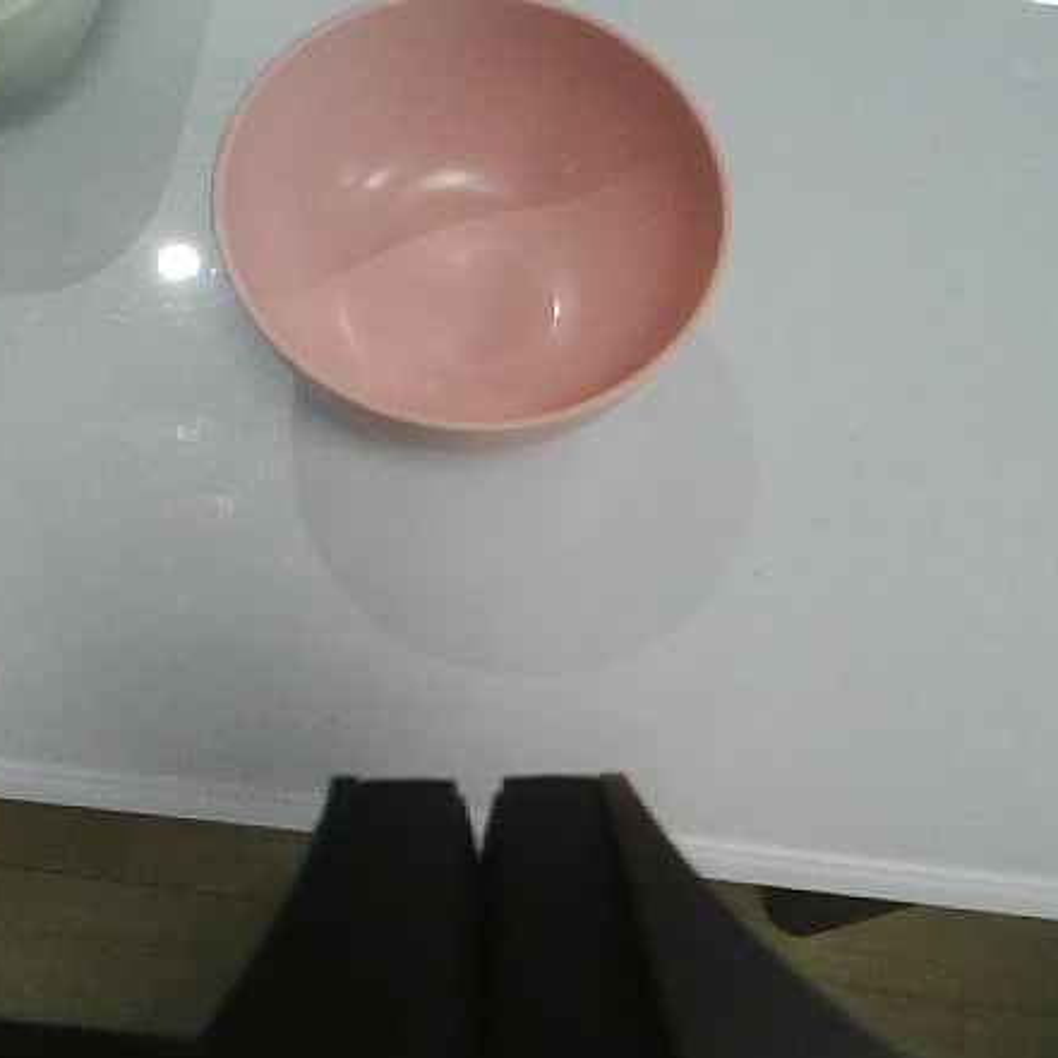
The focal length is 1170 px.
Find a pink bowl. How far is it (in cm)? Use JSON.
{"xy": [473, 190], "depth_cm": 35.7}
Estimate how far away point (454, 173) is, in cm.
35.9
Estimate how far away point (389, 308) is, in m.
0.346
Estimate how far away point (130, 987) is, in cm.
100.0
